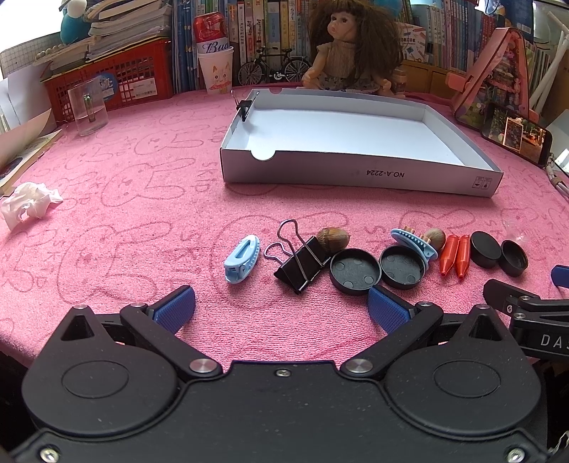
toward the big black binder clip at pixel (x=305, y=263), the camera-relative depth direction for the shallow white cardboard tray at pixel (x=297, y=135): closer
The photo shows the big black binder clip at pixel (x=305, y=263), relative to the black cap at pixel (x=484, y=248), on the left.
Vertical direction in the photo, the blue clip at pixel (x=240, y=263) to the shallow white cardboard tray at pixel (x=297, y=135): up.
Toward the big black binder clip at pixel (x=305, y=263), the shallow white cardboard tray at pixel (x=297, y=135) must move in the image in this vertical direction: down.
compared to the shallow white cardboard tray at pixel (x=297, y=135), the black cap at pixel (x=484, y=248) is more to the right in this shot.
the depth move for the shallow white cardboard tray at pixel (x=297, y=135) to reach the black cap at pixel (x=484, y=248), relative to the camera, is closer
